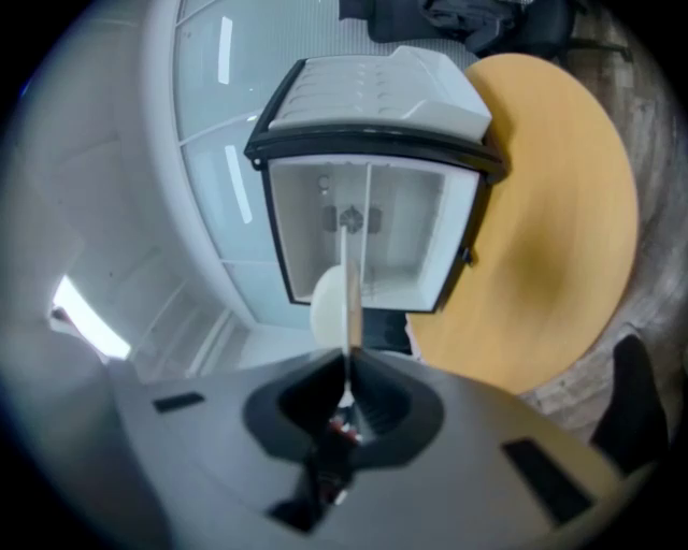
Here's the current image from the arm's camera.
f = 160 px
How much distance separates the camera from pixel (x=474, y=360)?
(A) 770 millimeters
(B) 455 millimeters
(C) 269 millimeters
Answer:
(C)
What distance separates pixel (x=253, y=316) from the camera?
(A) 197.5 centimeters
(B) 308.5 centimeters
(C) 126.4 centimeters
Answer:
(A)
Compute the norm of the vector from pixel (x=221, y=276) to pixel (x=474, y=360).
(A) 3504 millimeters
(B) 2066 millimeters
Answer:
(B)
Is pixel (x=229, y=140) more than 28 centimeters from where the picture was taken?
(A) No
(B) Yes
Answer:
(B)
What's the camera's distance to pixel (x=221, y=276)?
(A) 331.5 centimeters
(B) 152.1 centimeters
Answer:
(B)
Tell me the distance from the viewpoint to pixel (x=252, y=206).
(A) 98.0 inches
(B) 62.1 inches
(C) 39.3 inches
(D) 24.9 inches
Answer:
(C)
